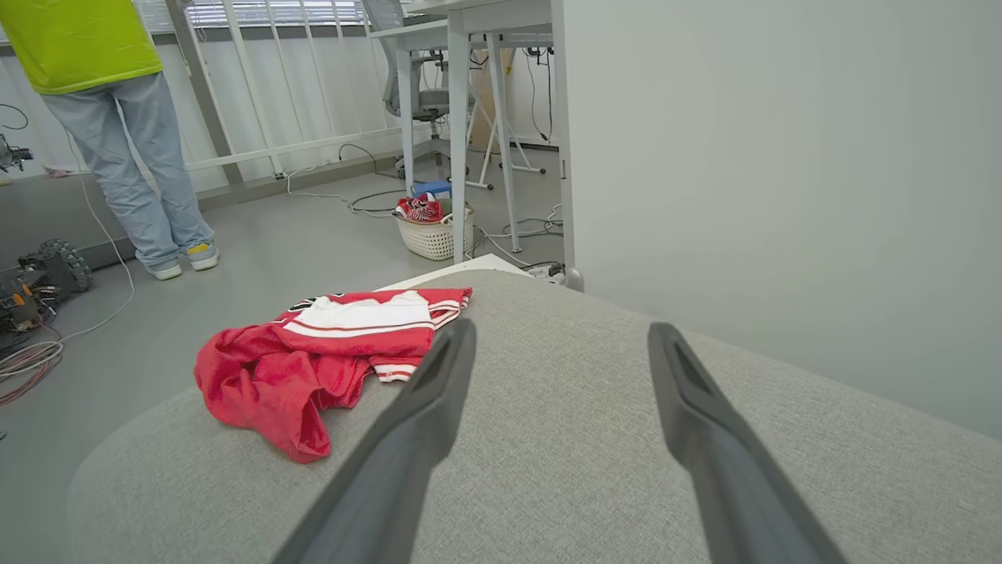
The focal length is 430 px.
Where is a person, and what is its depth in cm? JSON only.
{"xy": [113, 109], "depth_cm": 132.3}
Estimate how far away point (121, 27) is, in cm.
119.6
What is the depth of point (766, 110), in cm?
50.9
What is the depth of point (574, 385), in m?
0.370
